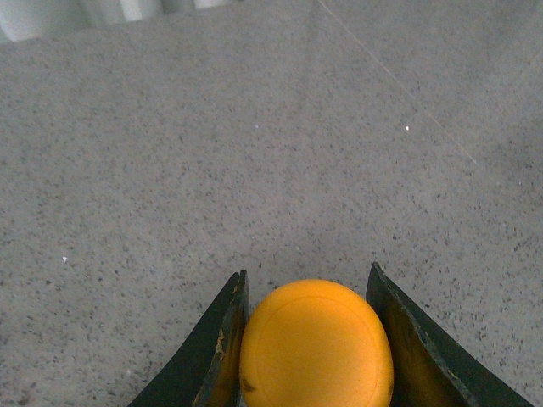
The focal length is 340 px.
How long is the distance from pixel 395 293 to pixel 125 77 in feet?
1.075

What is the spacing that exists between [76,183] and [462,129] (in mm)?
329

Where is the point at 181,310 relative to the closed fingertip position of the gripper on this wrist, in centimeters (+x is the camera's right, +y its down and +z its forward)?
(-6.2, 4.0, 10.1)

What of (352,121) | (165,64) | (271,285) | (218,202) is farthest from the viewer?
(165,64)

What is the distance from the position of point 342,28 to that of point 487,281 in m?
0.316

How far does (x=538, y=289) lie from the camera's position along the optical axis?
22.4 cm

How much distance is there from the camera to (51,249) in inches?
8.62

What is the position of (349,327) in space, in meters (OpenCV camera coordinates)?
(0.018, 0.027, 0.077)

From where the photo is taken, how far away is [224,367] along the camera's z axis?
6.6 cm

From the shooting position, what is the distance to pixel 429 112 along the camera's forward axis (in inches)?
12.52

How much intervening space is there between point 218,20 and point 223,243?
291mm

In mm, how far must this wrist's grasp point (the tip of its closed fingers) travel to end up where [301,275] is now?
121

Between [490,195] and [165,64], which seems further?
[165,64]

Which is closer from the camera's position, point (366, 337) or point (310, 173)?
point (366, 337)

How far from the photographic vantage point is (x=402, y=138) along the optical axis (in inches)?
11.63

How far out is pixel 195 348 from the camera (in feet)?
0.223

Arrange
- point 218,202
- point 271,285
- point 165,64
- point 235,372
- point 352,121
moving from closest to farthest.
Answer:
1. point 235,372
2. point 271,285
3. point 218,202
4. point 352,121
5. point 165,64

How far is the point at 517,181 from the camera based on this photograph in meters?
0.276

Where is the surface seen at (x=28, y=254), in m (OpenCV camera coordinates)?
(-0.156, 0.030, 0.216)

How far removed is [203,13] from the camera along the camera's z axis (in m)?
0.397

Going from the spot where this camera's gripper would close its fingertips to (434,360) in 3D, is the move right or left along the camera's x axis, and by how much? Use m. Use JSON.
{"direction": "right", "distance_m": 0.023}

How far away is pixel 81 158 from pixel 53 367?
0.501 ft

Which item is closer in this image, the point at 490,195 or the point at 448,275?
the point at 448,275

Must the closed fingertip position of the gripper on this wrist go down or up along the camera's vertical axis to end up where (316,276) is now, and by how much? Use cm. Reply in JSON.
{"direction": "down", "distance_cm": 2.3}

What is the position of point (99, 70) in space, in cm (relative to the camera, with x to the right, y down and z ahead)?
(-16.7, -13.4, 32.7)

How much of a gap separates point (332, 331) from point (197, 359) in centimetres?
3.1

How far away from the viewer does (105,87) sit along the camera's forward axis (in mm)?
312
